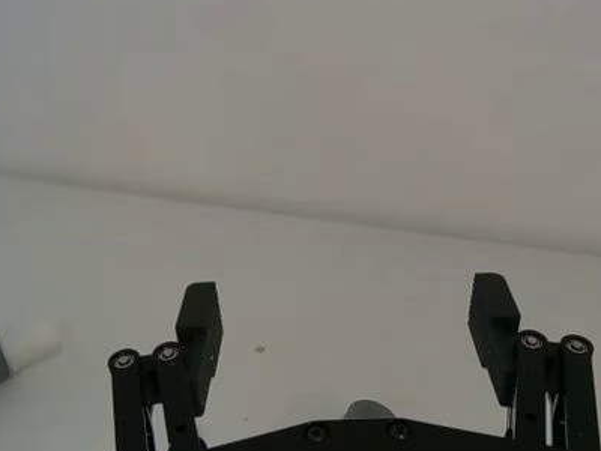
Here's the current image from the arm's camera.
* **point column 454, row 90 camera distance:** 0.379 m.
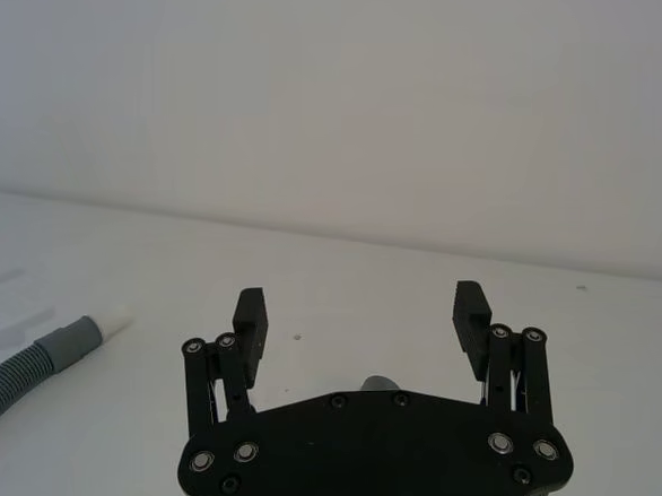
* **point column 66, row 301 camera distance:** 0.383 m.
